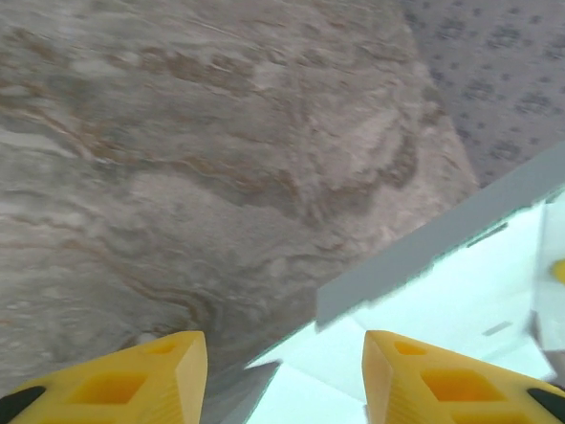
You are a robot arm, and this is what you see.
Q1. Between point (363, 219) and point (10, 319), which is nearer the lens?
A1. point (10, 319)

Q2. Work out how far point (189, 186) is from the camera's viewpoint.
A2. 32.2 cm

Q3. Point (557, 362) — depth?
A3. 66.3 cm

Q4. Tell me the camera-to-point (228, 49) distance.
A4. 38.2 cm

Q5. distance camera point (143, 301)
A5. 27.9 cm

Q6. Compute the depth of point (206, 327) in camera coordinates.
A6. 30.2 cm

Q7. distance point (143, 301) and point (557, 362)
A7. 73.2 cm

